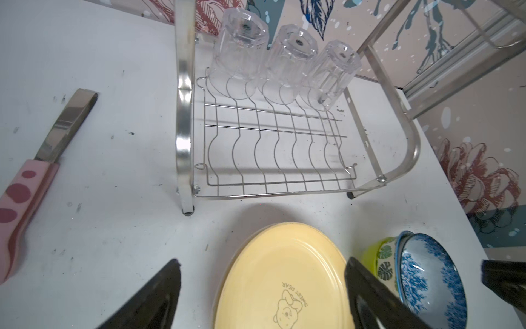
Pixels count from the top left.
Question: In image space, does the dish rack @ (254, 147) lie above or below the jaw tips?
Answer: Above

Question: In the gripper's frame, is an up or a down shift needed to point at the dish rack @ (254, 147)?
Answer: down

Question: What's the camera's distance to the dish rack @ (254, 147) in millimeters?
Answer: 340

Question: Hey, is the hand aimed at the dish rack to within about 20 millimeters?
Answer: No

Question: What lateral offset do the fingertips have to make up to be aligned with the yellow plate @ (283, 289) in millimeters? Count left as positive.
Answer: -30

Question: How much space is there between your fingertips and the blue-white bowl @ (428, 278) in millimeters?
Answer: 339

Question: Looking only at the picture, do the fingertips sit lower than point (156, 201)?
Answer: Yes

